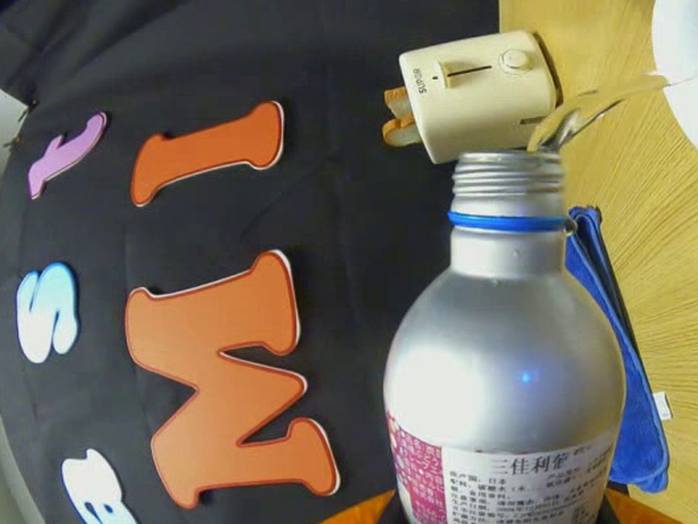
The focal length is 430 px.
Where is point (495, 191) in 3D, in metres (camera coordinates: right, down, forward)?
(0.031, -0.018, 0.088)

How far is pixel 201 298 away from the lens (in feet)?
2.11

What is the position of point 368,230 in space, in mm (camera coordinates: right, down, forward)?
(24, -46, 560)

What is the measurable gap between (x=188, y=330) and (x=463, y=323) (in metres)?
0.65

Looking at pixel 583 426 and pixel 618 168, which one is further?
pixel 618 168

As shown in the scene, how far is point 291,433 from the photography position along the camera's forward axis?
580 millimetres

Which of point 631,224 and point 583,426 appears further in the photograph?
point 631,224

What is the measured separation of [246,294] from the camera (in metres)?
0.62

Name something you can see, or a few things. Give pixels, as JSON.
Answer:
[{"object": "silver water bottle", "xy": [505, 373]}]

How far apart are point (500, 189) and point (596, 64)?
0.34 meters

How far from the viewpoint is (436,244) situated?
0.55 m

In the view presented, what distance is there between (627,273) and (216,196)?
0.55 metres

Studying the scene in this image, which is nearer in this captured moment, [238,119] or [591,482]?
[591,482]

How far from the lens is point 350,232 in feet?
1.85

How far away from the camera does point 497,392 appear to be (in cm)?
7.7

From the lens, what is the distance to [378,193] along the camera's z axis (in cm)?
55.8

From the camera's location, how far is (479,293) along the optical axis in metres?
0.09

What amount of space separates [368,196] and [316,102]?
18.2 centimetres
